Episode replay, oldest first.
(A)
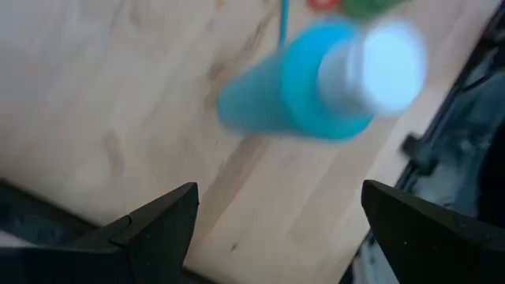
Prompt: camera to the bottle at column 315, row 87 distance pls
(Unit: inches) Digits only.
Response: 4.0

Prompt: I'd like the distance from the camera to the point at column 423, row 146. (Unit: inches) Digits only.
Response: 12.3

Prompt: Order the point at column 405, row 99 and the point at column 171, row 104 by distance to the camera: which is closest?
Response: point at column 405, row 99

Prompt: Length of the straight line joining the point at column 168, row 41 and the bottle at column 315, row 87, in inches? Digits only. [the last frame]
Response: 6.2

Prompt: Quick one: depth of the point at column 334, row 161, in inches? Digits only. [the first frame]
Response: 11.0

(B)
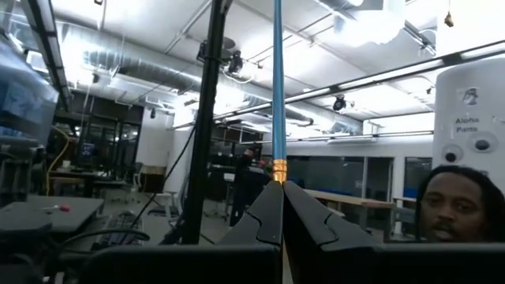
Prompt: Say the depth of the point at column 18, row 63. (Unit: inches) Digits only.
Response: 34.1

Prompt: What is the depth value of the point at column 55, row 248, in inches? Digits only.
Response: 30.3

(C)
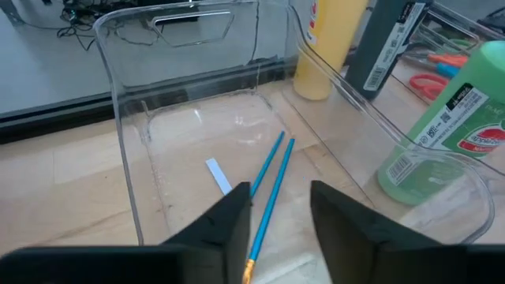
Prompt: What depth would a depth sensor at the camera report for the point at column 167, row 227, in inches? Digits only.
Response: 8.3

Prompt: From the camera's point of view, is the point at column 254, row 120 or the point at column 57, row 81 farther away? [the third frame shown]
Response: point at column 57, row 81

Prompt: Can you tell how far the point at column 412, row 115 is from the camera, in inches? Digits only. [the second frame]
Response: 213.7

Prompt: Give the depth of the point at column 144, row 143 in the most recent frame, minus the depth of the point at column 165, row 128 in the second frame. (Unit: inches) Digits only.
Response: -194.9

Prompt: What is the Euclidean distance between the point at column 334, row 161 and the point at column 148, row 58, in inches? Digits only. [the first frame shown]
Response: 8.2

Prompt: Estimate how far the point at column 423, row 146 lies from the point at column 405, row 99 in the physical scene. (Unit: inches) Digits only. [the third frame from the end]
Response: 10.9

